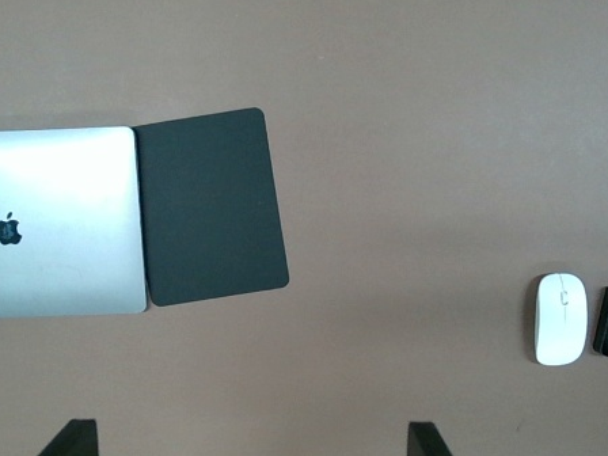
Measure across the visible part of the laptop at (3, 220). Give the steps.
Actual span ~ 20.8 cm
Edges: (0, 132), (7, 317)
Span in pixels = sqrt((7 - 0)**2 + (317 - 132)**2) = 185 px
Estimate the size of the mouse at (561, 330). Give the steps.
Actual span ~ 11.0 cm
Edges: (561, 273), (561, 364)
Span in pixels = 364 - 273 = 91 px
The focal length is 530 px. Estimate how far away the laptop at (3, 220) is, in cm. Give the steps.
Distance = focal length * actual span / span in pixels = 530 * 20.8 / 185 = 59.6 cm
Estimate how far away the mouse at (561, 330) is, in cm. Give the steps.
Distance = focal length * actual span / span in pixels = 530 * 11.0 / 91 = 64.1 cm
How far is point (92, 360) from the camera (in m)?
0.63
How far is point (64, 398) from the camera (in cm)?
63.1
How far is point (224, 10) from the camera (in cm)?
57.7
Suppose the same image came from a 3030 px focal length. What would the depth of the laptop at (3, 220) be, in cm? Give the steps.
Distance = focal length * actual span / span in pixels = 3030 * 20.8 / 185 = 340.7 cm
